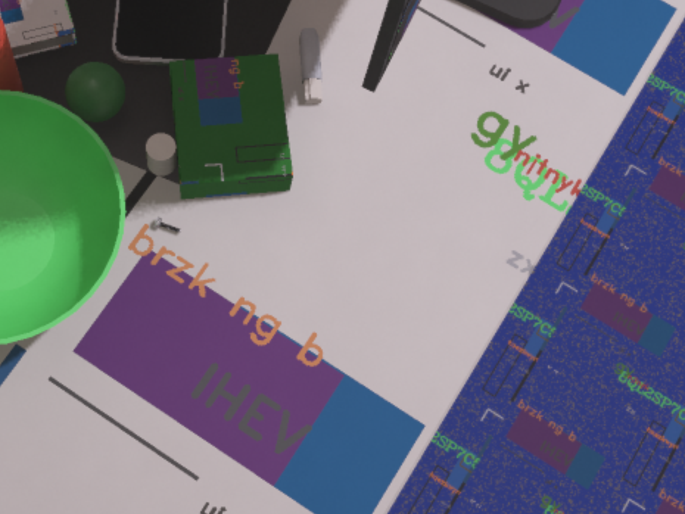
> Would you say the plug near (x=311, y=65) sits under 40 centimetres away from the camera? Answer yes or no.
No
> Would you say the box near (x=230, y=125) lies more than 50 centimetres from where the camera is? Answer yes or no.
Yes
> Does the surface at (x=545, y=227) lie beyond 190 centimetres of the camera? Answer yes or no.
No
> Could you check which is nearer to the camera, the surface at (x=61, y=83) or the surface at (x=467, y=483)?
The surface at (x=61, y=83)
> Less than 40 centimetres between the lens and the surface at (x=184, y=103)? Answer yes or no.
No
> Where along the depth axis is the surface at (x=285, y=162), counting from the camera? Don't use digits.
Seventy-six centimetres
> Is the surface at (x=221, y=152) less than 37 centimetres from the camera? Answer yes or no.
No
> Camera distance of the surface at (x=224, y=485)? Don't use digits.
Seventy-two centimetres
